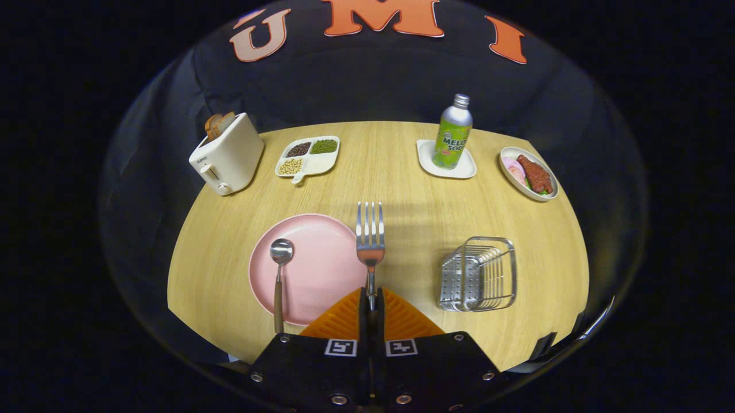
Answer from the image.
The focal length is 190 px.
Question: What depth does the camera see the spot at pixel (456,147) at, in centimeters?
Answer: Its depth is about 32.2 centimeters.

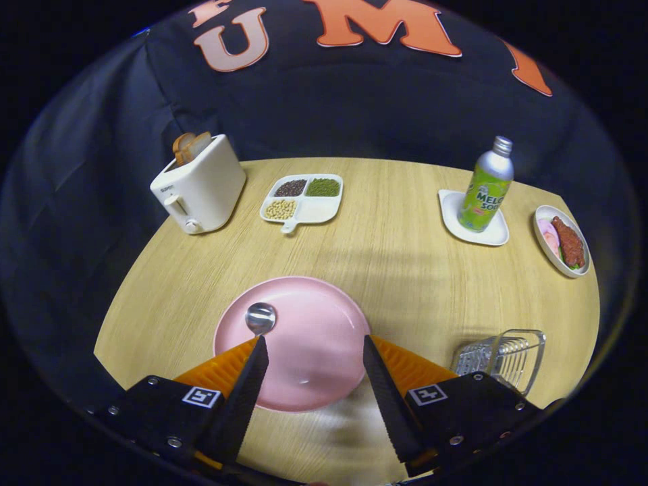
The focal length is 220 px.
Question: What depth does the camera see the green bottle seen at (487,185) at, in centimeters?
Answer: Its depth is about 25.0 centimeters.

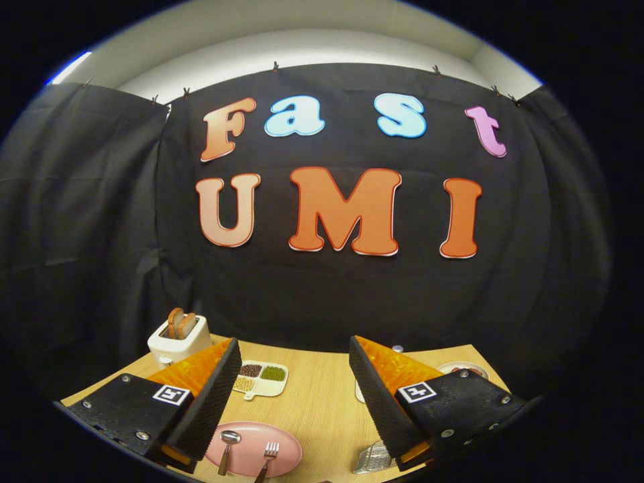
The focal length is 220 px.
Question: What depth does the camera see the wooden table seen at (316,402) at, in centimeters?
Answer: Its depth is about 40.0 centimeters.

